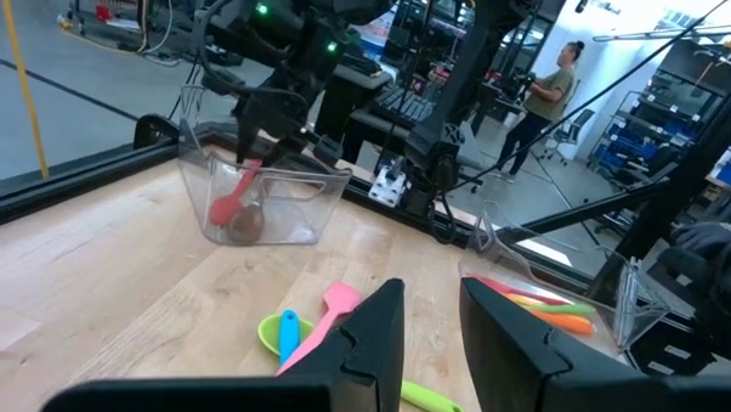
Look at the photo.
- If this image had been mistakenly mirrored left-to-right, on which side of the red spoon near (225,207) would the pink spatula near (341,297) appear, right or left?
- left
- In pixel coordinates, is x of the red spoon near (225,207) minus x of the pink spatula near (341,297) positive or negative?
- negative
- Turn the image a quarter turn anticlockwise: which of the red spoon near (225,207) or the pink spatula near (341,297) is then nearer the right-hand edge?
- the pink spatula
